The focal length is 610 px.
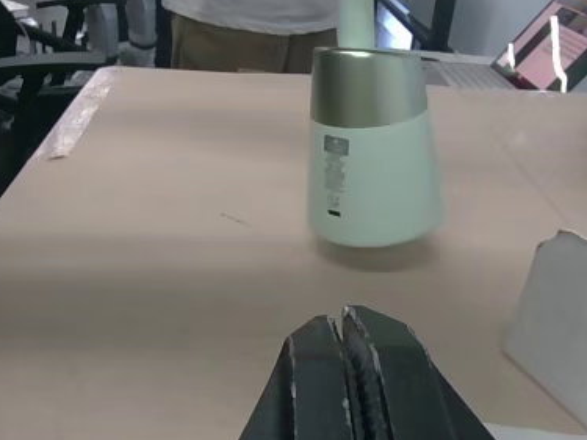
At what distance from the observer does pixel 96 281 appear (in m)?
0.34

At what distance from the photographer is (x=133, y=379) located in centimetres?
27.2

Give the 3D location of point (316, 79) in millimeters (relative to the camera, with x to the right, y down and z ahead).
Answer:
(13, -76, 342)

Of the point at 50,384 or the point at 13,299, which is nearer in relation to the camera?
the point at 50,384

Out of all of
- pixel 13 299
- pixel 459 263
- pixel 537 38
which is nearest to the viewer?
pixel 13 299

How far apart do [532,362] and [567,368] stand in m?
0.02

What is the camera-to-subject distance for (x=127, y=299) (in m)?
0.32

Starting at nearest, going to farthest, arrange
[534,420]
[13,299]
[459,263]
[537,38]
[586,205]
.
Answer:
[534,420], [13,299], [459,263], [586,205], [537,38]

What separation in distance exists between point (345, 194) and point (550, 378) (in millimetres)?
142

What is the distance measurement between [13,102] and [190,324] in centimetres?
98.7

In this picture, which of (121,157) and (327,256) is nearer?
(327,256)

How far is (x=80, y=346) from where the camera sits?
11.40 inches

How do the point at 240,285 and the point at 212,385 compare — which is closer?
the point at 212,385

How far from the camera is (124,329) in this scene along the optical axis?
0.992ft

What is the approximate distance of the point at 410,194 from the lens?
352mm

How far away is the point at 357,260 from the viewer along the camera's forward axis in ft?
1.22

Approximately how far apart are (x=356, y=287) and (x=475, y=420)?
279mm

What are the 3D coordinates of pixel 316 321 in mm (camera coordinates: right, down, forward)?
(3, 15, 91)

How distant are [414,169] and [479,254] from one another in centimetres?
8.1

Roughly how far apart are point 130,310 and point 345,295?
4.52 inches

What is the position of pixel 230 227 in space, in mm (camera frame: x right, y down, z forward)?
(-40, 5, 396)

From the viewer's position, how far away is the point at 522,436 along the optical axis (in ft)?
0.84

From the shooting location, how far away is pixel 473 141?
55.8cm
